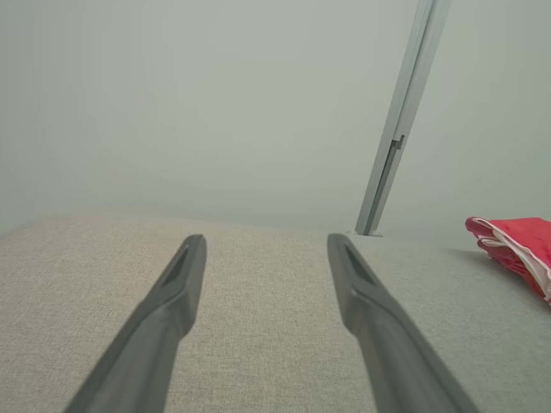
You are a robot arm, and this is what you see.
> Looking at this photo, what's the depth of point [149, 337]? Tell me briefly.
0.066 meters from the camera.
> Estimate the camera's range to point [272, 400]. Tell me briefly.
Approximately 0.209 meters.
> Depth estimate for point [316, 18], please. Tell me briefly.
Estimated at 0.629 meters.
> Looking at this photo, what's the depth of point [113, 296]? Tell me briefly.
Its depth is about 0.286 meters.
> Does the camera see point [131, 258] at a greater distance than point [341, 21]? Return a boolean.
False
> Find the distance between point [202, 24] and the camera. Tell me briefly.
Approximately 0.613 meters.
